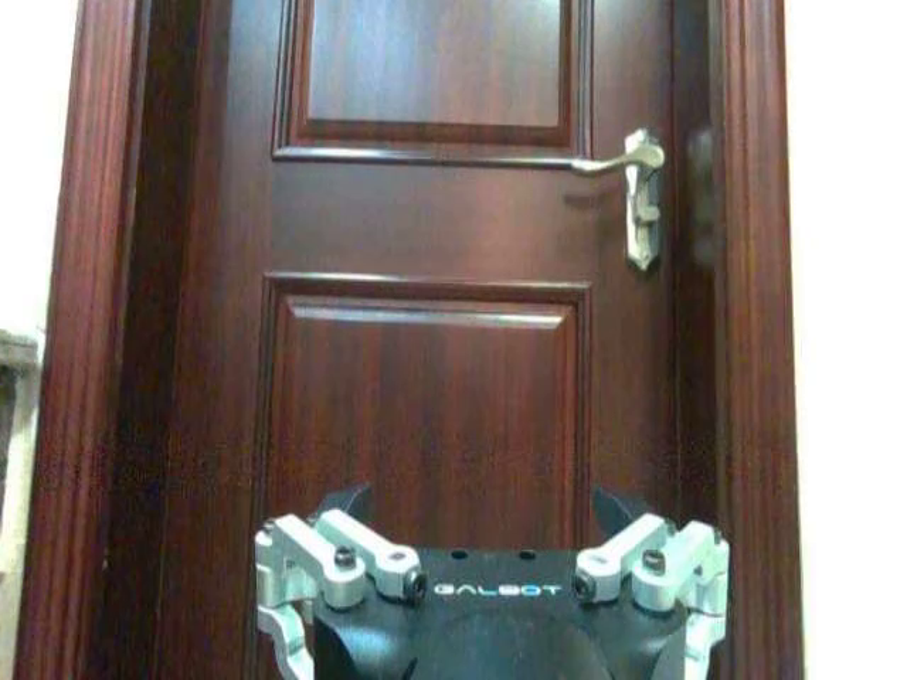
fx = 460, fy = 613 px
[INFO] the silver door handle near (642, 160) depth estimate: 57.0 centimeters
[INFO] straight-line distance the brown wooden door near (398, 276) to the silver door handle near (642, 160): 32.9 centimeters
